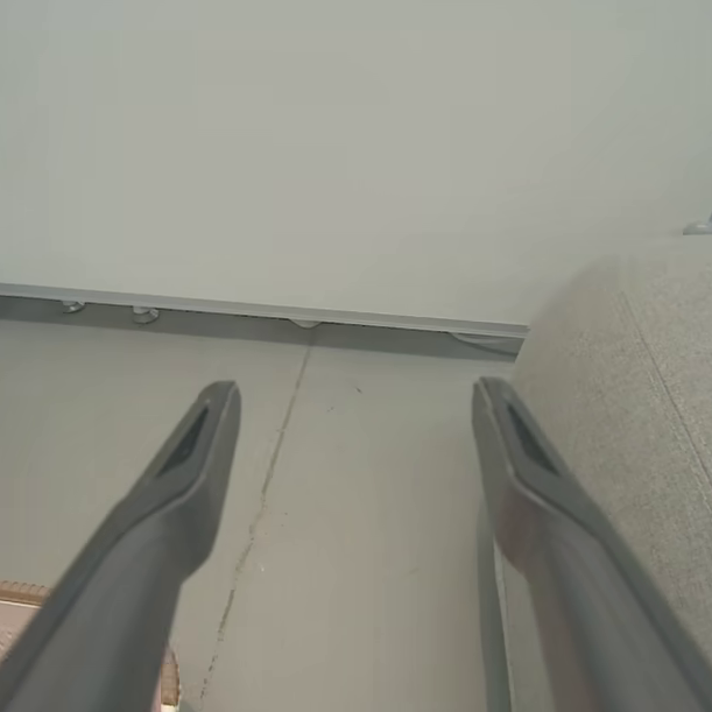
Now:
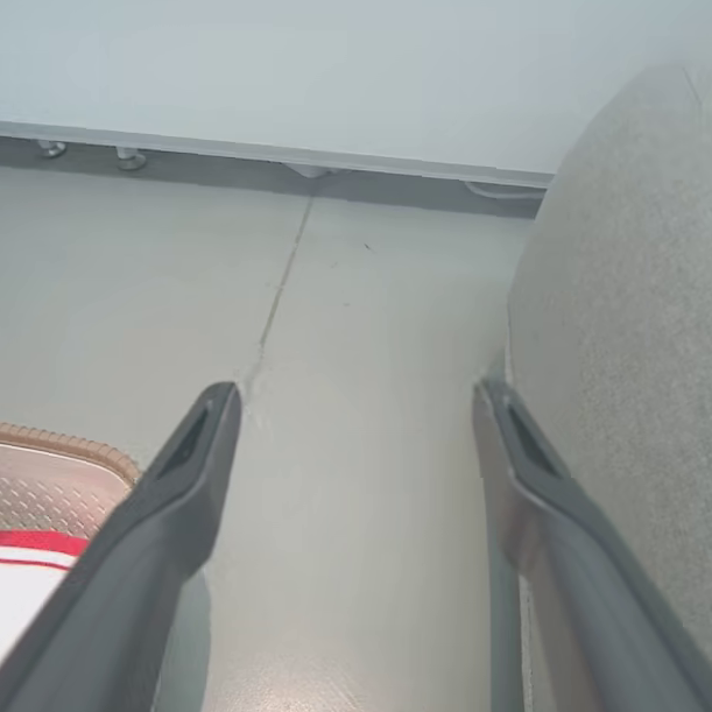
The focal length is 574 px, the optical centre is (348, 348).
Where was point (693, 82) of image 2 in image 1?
[622, 285]
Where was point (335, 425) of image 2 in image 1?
[334, 571]
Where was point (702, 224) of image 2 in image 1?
[632, 413]
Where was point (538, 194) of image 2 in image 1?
[517, 341]
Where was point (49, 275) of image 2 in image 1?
[65, 425]
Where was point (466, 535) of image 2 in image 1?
[465, 683]
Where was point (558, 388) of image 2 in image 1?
hidden
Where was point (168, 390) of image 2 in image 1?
hidden
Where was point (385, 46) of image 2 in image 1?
[372, 224]
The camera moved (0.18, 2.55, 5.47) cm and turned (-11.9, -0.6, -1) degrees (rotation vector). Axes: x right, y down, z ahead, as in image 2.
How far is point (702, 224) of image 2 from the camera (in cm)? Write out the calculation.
Same point in image 1: (632, 413)
Lens distortion: small
Corrected for the turn = (632, 413) rotated by (11.9, 0.6, 1) degrees = (639, 298)
Shift in y = 298 − 224 = 74 px
Pixels from centre = 298 − 348 = -50 px
Depth = (focal length × move down − pixels from centre × move ahead) / shift = (574 × 2.55 − (-50) × 5.47) / 74 = (1463.7 − (-273.5)) / 74 = 1737.2 / 74 = 23.5 cm
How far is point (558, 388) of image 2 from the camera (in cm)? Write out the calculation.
Same point in image 1: hidden, so can't triangulate
Estimated depth ≈ 30.6 cm
